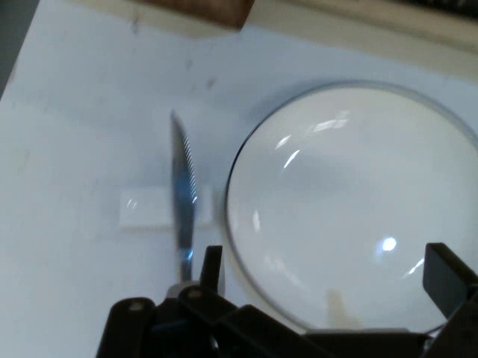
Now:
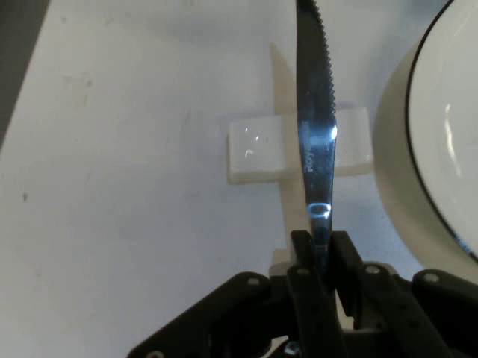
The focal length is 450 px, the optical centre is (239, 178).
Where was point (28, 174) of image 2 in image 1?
out of view
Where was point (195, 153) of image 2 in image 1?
[100, 208]
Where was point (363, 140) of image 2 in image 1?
[207, 206]
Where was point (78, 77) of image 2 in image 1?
[20, 148]
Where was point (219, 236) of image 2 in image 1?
[111, 269]
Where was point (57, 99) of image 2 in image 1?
[4, 164]
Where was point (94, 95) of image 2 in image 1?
[31, 163]
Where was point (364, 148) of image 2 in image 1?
[208, 212]
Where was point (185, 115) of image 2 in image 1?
[95, 180]
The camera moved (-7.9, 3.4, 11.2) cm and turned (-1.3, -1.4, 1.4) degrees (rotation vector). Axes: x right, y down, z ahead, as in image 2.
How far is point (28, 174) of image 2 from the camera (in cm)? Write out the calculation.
Same point in image 1: out of view, so can't triangulate
Estimated depth ≈ 27.9 cm
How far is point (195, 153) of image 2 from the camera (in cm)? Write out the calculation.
Same point in image 1: (100, 208)
Lens distortion: small
Corrected for the turn = (100, 208) rotated by (1.3, 1.4, -1.4) degrees = (113, 201)
Disparity in x = 113 − 195 = -82 px
Pixels from centre = 113 − 239 = -126 px
Depth = (focal length × move right − pixels from centre × move ahead) ÷ disparity = (450 × (-7.9) − (-126) × 11.2) ÷ (-82) = (-3555 − (-1411.2)) ÷ (-82) = -2143.8 ÷ (-82) = 26.1 cm
